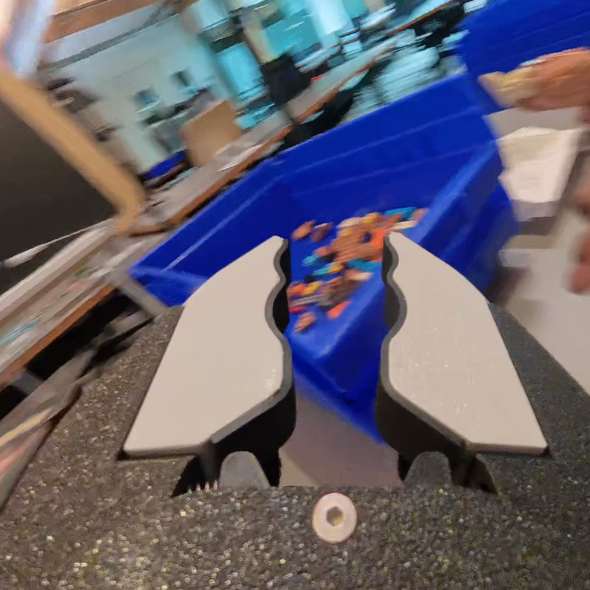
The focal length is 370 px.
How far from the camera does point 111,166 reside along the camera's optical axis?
506 mm

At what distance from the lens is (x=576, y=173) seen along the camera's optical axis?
315mm

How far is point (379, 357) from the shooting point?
0.212 m

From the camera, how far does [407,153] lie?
0.964ft

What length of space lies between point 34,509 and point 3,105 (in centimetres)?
55.4

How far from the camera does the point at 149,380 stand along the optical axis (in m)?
0.080

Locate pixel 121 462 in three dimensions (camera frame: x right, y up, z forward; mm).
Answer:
(-27, -27, 67)

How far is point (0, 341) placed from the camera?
1.745m

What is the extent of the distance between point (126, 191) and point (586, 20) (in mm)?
714

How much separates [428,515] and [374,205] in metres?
0.347

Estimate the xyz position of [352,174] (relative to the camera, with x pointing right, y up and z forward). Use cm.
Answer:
(6.2, 12.5, 36.0)

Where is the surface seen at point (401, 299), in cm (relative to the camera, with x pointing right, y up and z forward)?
(2.8, 0.0, 9.3)

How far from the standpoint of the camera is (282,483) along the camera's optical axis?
26.6 cm

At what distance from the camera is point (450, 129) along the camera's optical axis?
25.1 cm

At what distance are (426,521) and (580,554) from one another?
1.9 centimetres

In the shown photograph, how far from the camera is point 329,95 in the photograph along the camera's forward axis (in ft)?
7.150
